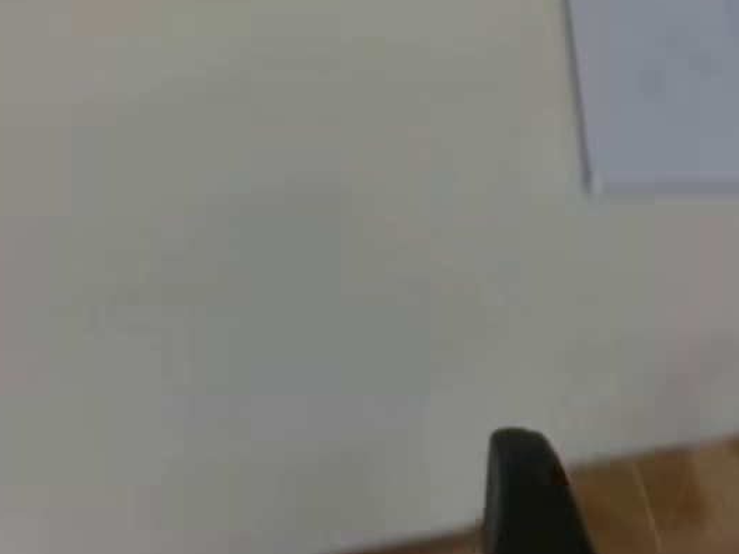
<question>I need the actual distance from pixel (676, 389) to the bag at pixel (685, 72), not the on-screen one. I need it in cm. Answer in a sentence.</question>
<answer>My estimate is 22.8cm.</answer>
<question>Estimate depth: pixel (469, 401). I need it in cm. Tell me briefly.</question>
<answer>Roughly 53.6cm.</answer>
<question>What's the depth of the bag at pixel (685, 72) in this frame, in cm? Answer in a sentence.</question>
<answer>The bag at pixel (685, 72) sits about 61.3cm away.</answer>
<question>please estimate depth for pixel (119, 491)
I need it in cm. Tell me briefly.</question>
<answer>Approximately 51.8cm.</answer>
